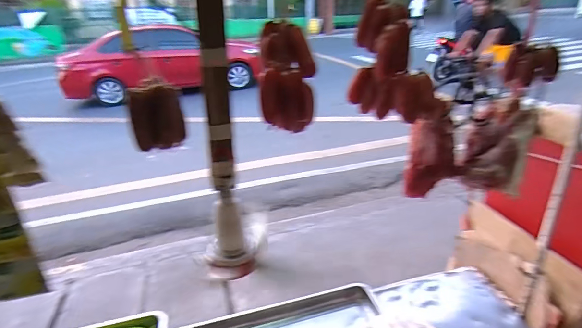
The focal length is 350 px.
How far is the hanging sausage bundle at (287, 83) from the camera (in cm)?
51.2
